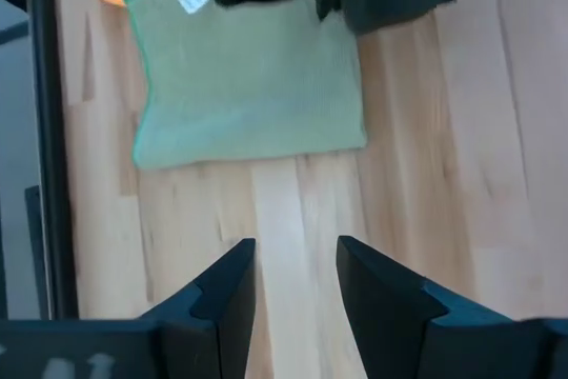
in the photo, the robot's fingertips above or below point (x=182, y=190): Below.
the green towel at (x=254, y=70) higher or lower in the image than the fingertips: Higher.
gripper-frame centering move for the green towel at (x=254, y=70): Left by 20 millimetres, then up by 55 millimetres.
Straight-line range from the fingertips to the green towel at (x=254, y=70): 259 millimetres.
